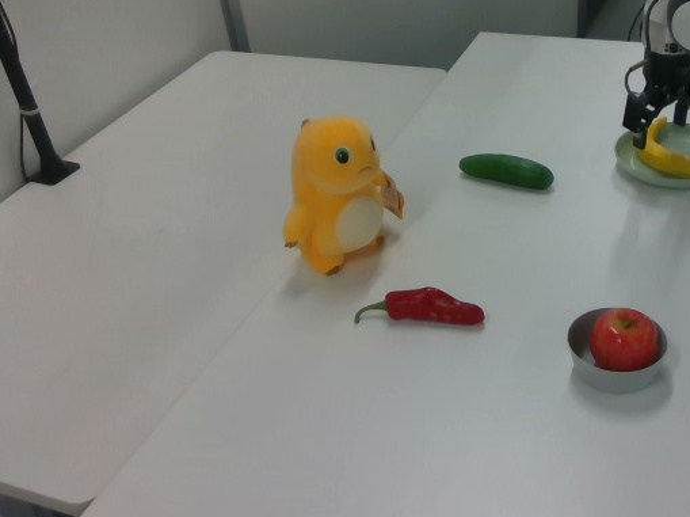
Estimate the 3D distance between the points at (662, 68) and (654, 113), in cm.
7.8
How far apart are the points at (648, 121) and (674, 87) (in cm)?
6.5
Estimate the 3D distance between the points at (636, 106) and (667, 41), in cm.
11.1
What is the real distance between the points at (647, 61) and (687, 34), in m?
0.188
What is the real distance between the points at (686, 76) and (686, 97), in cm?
7.2
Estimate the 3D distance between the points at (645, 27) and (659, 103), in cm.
12.6
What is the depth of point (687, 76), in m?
1.242
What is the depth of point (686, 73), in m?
1.237
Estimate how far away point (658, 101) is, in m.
1.277
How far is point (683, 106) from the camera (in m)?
1.339
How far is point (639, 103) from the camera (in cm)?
125.5
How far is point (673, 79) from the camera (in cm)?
123.7
